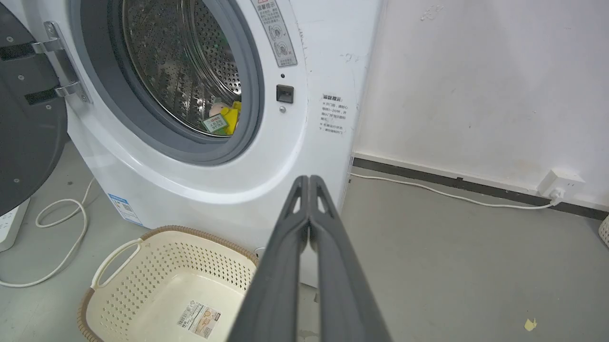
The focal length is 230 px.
**Can you tell how far the spot at x=118, y=121 is from the camera?**
About 0.453 meters.

**If you measured from the camera, would the spot at x=488, y=278 or the spot at x=104, y=196 be closer?**
The spot at x=488, y=278.

**Say which is nearer to the lens: the spot at x=520, y=232 or the spot at x=345, y=81.**
The spot at x=345, y=81.

